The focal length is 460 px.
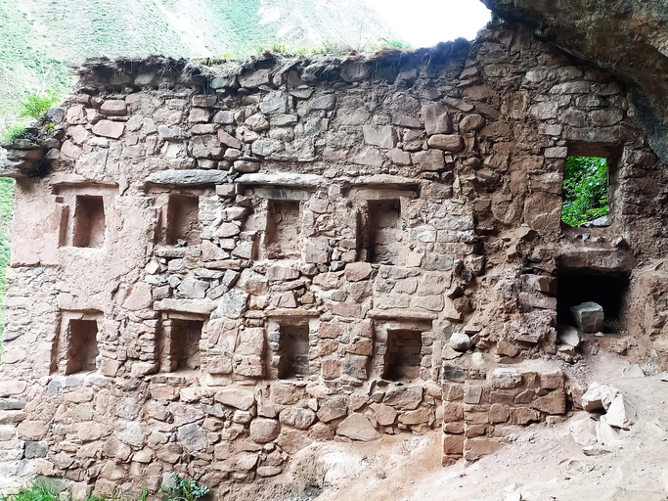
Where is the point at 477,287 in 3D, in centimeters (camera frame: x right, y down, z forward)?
(122, 31, 391)

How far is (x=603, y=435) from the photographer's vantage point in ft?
9.26

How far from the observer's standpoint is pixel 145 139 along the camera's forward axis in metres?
4.53

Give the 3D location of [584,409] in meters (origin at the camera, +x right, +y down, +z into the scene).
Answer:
(1.76, 1.12, 3.22)

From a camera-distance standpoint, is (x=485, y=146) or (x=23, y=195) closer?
(x=485, y=146)

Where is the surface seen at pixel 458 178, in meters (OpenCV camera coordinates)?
(1.08, -0.62, 3.98)

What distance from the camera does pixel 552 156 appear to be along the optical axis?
3.87m

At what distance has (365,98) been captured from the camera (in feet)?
13.7

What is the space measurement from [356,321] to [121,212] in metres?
2.51

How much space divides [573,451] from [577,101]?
108 inches

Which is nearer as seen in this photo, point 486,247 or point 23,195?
point 486,247

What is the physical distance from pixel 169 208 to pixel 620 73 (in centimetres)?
408

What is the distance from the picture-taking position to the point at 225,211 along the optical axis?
434 centimetres

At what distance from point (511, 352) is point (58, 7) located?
22417mm

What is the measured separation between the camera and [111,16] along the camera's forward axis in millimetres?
17561

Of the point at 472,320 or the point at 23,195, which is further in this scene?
the point at 23,195

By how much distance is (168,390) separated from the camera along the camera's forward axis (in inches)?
172

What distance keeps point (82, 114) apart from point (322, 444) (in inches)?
155

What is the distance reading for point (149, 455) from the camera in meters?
4.31

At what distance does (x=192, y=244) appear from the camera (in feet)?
15.1

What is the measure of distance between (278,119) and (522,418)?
10.6 ft
